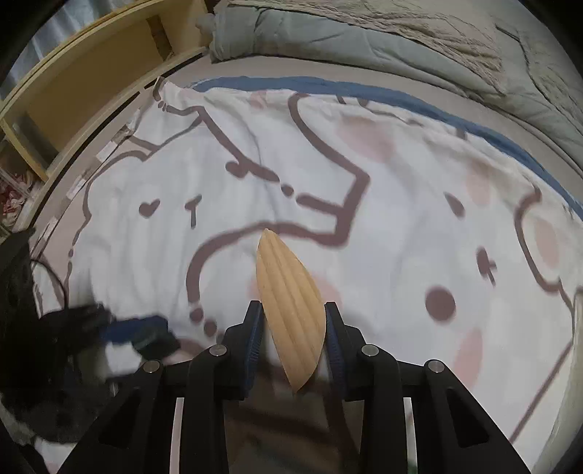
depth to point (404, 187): 5.9 inches
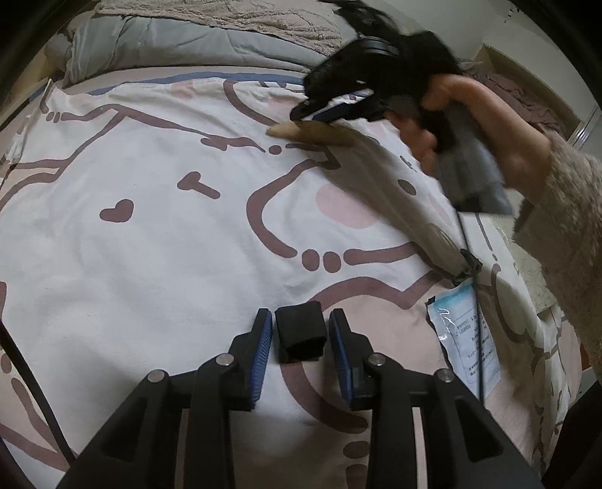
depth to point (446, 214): 8.8 inches
